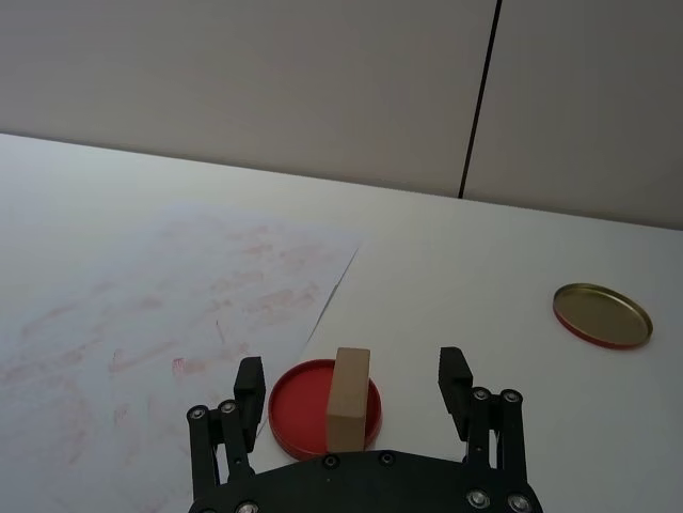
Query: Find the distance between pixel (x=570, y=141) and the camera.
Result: Around 40 cm.
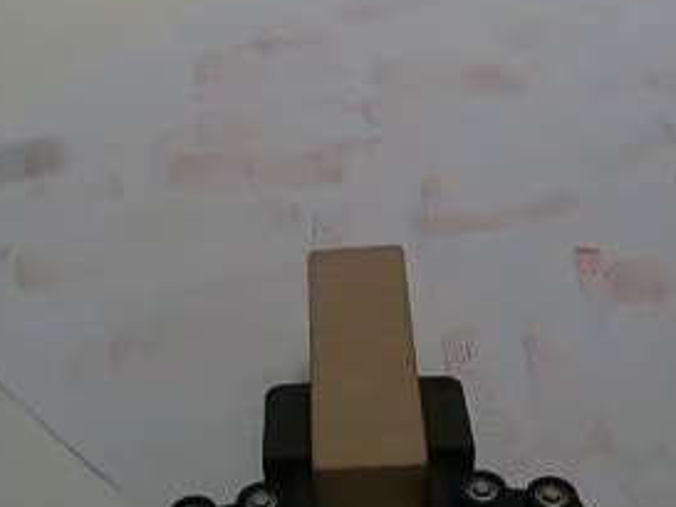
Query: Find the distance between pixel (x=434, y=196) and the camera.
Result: Around 24 cm.
